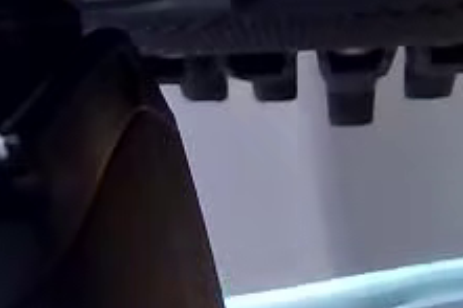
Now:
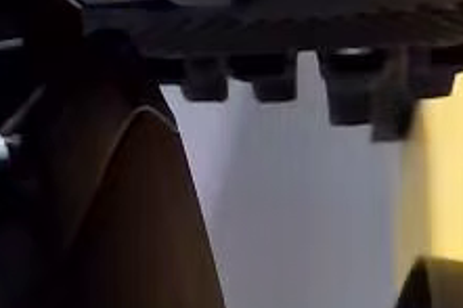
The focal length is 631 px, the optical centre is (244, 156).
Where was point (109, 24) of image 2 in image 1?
on the gripper
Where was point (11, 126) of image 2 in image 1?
on the gripper
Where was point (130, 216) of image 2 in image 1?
on the gripper
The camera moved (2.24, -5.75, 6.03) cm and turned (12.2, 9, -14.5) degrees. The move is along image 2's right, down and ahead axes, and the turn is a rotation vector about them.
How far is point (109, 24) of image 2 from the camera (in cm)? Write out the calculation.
Match in image 1: it moves with the camera, so can't triangulate
Depth by eye ~ 7.6 cm
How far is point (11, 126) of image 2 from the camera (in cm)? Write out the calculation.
Match in image 1: it moves with the camera, so can't triangulate
Depth by eye ~ 5.5 cm
